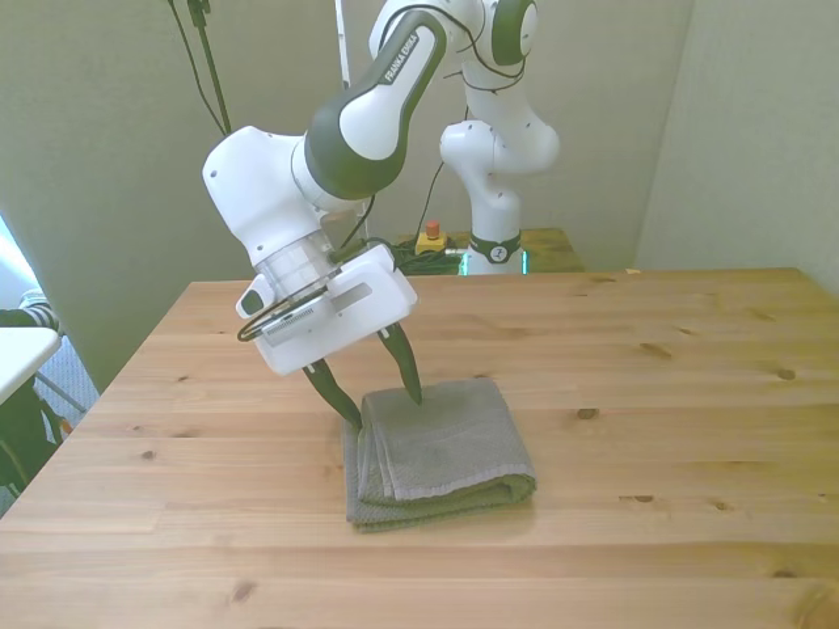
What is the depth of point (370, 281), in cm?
54.3
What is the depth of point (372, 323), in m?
0.560
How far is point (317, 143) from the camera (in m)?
0.492
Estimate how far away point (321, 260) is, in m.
0.549
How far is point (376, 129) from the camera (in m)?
0.497
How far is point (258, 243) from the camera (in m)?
0.536
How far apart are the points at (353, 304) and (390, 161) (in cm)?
15.4
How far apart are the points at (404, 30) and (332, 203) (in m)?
0.205
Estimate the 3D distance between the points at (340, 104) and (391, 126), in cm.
5.3
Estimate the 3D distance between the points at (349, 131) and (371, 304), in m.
0.175
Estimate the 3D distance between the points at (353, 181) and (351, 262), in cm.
9.2
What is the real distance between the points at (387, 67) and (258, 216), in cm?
20.3
